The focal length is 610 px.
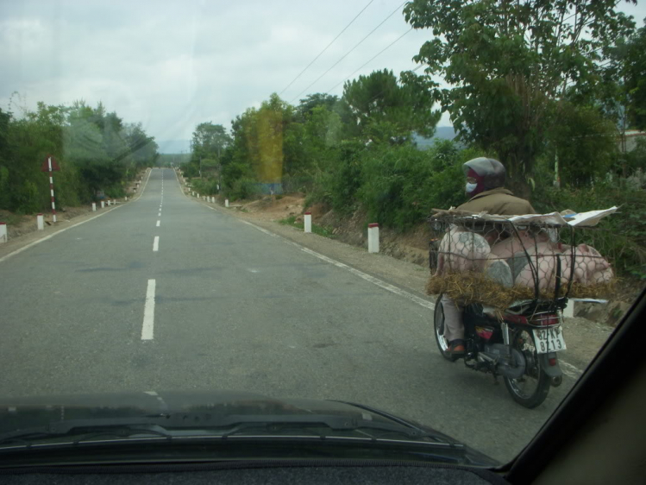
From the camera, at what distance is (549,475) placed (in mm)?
2411

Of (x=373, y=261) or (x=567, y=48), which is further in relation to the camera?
(x=373, y=261)

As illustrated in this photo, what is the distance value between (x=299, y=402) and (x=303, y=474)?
1.19 m

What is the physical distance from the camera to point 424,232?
1483 centimetres

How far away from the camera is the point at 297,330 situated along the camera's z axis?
22.4ft

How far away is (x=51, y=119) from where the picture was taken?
1552 inches

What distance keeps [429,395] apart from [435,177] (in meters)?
9.45

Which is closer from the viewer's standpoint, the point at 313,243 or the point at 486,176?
the point at 486,176

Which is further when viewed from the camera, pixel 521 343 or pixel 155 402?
pixel 521 343

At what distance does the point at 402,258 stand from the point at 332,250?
183cm

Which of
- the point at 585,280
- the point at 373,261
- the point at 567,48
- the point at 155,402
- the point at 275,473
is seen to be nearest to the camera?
the point at 275,473

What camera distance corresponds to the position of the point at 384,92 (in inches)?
1341

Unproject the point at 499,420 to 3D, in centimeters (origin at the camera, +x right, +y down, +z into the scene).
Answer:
(121, 122, 416)

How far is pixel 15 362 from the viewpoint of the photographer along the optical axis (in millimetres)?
5564

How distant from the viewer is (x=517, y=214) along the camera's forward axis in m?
4.67

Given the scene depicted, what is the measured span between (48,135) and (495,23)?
111ft

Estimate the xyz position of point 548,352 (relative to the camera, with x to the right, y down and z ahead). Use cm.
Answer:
(154, 75, 413)

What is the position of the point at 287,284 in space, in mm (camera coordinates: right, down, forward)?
(-572, 677, 9812)

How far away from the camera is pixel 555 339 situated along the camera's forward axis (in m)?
4.18

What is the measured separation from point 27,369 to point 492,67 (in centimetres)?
847

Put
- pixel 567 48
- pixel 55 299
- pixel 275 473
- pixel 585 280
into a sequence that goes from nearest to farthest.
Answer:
1. pixel 275 473
2. pixel 585 280
3. pixel 55 299
4. pixel 567 48

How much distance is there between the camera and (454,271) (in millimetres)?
4438

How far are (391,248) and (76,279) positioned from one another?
25.7ft
